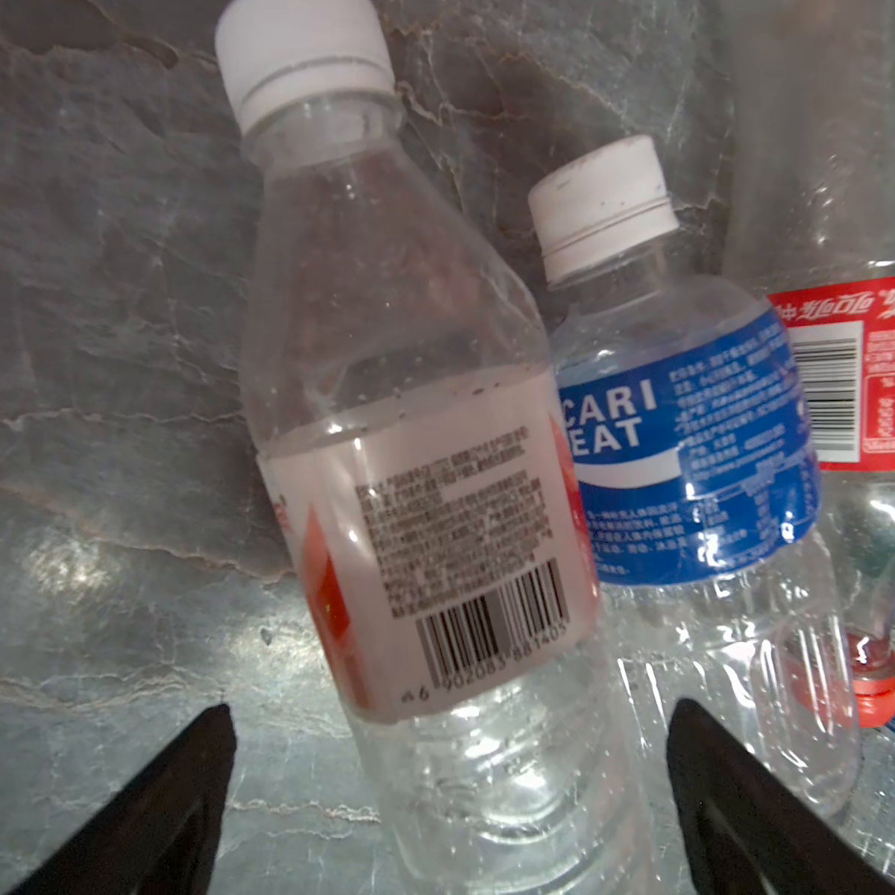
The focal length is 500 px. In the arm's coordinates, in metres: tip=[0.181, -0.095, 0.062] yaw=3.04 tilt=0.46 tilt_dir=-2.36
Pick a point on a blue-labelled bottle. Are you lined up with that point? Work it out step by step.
Blue-labelled bottle: at (682, 393)
Going straight down, the gripper lands at: (446, 735)
Offset right in the picture ≈ 0.048 m
Offset up in the picture ≈ 0.059 m
Picture right, in the arm's axes = (cos(yaw), sin(yaw)) = (cos(3.04), sin(3.04)) = (-0.995, 0.101)
Picture up, in the arm's axes = (-sin(yaw), cos(yaw)) = (-0.101, -0.995)
Move = offset right × picture right + offset up × picture up = 0.048 × (-0.995, 0.101) + 0.059 × (-0.101, -0.995) = (-0.054, -0.054) m
Target = tip + move = (0.181, -0.095) + (-0.054, -0.054) = (0.127, -0.149) m
Length of the move = √((-0.054)² + (-0.054)²) = 0.076 m
Lined up (within 0.02 m)? 0.076 ≥ 0.02, so no
